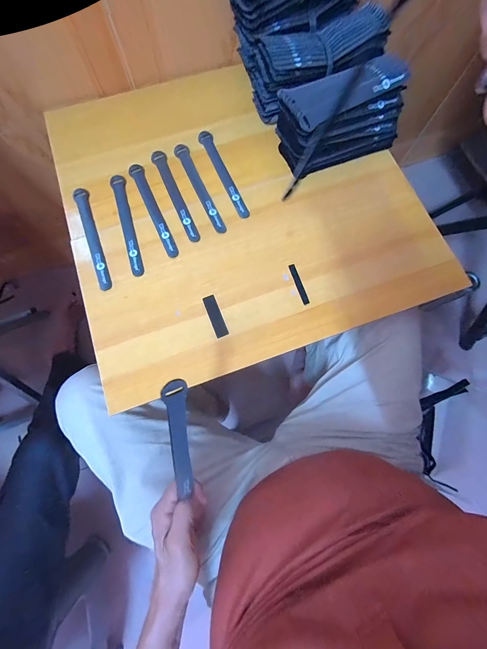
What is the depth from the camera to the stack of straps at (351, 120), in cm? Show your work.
Edges: (276, 131), (407, 85)
Physical size across the view ≈ 23.5 cm
Apparent size = sqrt((407 - 276)^2 + (131 - 85)^2) = 139 px
Focal length ≈ 270 px
Distance = focal length * physical size / apparent size = 270 * 23.5 / 139 = 45.6 cm
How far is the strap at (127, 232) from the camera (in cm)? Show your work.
Edges: (116, 175), (140, 276)
Physical size across the view ≈ 17.7 cm
Apparent size = sqrt((140 - 116)^2 + (276 - 175)^2) = 104 px
Distance = focal length * physical size / apparent size = 270 * 17.7 / 104 = 46.0 cm
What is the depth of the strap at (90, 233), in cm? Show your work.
Edges: (78, 188), (109, 290)
Physical size across the view ≈ 17.7 cm
Apparent size = sqrt((109 - 78)^2 + (290 - 188)^2) = 107 px
Distance = focal length * physical size / apparent size = 270 * 17.7 / 107 = 44.7 cm
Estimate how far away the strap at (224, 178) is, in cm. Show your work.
Edges: (202, 131), (245, 218)
Physical size across the view ≈ 17.5 cm
Apparent size = sqrt((245 - 202)^2 + (218 - 131)^2) = 97 px
Distance = focal length * physical size / apparent size = 270 * 17.5 / 97 = 48.7 cm
